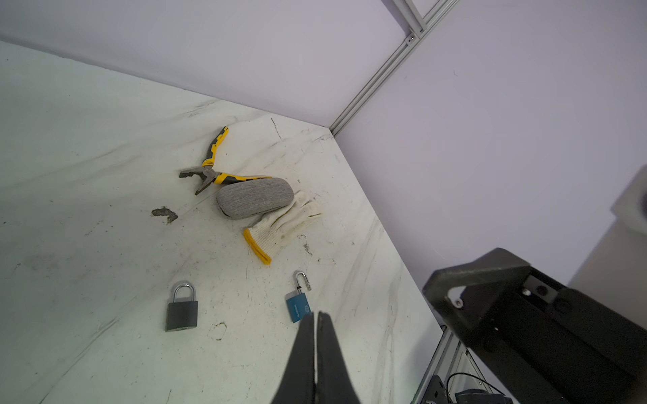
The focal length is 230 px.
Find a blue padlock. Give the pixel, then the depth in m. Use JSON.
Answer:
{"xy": [297, 307], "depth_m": 0.368}

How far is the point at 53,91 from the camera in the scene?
1.040 ft

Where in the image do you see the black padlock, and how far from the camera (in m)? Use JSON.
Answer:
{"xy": [182, 312], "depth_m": 0.272}

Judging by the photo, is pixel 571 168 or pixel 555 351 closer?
pixel 555 351

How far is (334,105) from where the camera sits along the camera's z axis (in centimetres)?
78.7

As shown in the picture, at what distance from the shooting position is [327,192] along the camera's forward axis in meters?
0.621

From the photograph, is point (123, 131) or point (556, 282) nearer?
point (556, 282)

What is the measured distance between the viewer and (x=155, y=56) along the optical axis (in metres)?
0.428

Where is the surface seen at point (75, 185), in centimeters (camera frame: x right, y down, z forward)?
(-29.8, -1.5, 27.9)

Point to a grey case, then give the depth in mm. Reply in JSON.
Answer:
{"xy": [253, 197], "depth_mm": 399}

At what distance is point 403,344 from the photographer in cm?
50.5

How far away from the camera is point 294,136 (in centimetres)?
66.0

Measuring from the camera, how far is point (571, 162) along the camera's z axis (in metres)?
0.496

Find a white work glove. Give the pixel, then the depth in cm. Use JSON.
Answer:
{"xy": [283, 228], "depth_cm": 42.8}

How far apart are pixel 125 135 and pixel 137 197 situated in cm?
10.6

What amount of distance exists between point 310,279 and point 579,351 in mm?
354

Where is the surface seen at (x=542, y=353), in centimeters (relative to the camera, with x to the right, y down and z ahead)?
(13.3, 8.6, 13.5)

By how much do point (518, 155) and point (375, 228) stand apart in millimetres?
387

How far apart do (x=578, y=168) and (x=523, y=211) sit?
126 millimetres

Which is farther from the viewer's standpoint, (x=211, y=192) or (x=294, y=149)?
(x=294, y=149)

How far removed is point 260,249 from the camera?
1.264 ft
